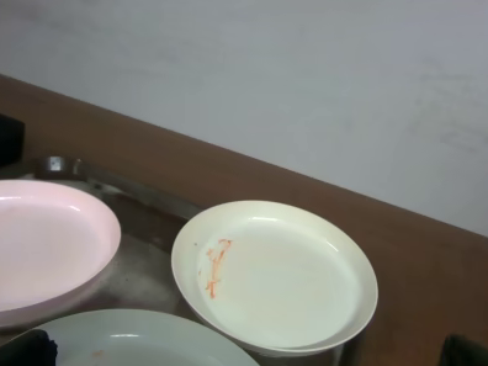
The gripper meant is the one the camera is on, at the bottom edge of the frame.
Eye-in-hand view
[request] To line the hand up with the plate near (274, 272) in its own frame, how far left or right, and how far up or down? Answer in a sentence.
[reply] The sideways and vertical offset from the gripper's axis to the plate near (274, 272) is 2.8cm right and 15.1cm down.
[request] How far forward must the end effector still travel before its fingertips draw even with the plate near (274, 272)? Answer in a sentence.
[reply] The fingertips would draw even with the plate near (274, 272) after a forward move of 25.7cm.
